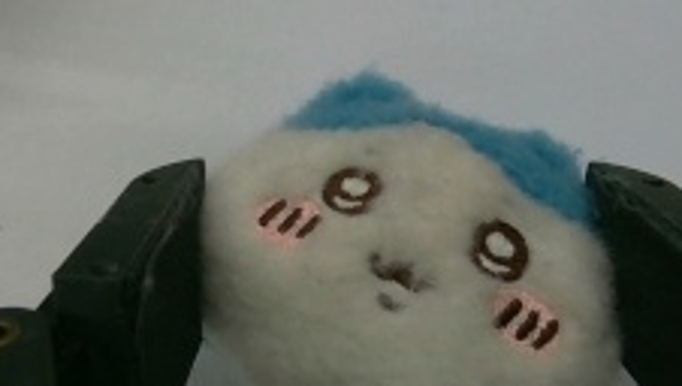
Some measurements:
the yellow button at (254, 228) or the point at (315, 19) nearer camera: not in the image
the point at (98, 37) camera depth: 6.5 inches
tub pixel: not in frame
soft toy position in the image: (408, 291)
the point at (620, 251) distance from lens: 3.3 inches
